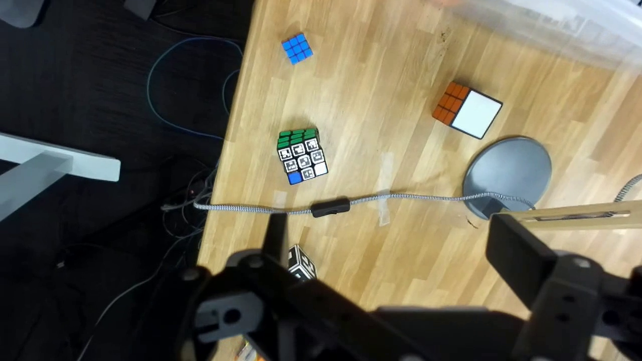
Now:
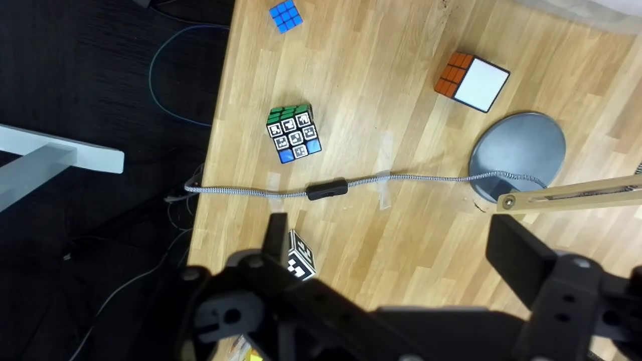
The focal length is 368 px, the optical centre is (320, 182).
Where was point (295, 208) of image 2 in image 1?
[299, 225]
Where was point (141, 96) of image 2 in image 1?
[139, 105]
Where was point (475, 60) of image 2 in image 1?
[471, 92]
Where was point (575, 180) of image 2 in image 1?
[559, 199]
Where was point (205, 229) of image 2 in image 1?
[213, 244]
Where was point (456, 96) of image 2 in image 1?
[453, 124]
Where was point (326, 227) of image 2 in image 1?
[329, 242]
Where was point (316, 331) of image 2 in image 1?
on the gripper
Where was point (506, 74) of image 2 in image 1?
[499, 105]
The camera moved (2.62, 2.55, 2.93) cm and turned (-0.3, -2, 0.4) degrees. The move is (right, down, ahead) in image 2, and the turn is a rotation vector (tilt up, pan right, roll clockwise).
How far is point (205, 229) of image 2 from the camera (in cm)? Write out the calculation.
In image 1: (213, 244)
Lens distortion: small
With the camera's turn undone = (213, 244) rotated by (0.3, 2, -0.4) degrees = (227, 242)
Disparity in x = 227 - 205 = 22 px
Pixels from centre = 227 - 320 = -93 px
Depth = (focal length * move right - pixels from centre * move ahead) / disparity = (368 * 2.62 - (-93) * 2.93) / 22 = (964.16 - (-272.49)) / 22 = 1236.65 / 22 = 56.2 cm
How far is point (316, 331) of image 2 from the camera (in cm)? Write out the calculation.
In image 1: it moves with the camera, so can't triangulate
Estimated depth ~ 8.4 cm
